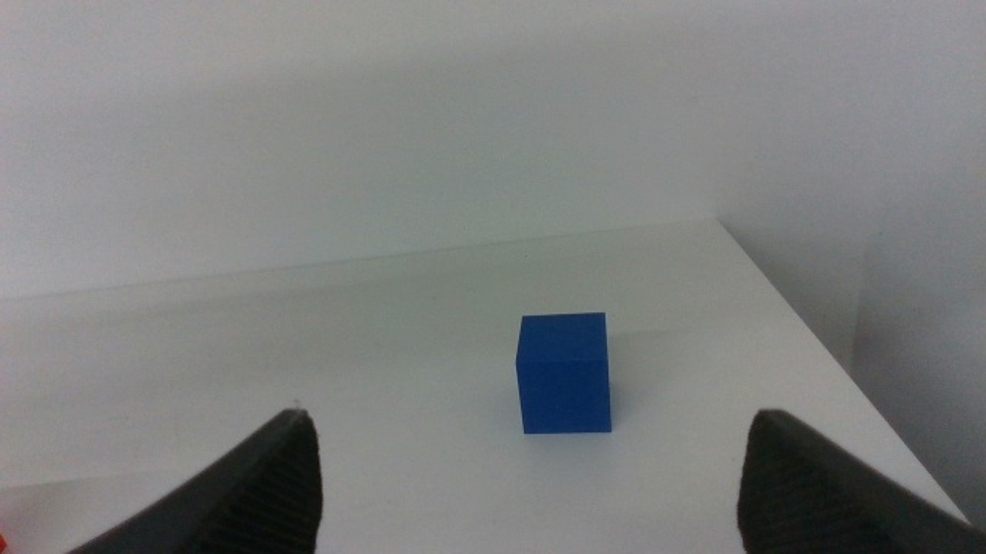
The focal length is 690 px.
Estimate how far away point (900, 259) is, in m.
0.599
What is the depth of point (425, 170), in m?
0.608
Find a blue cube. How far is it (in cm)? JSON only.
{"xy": [563, 359], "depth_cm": 36.7}
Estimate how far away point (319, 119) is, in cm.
58.5
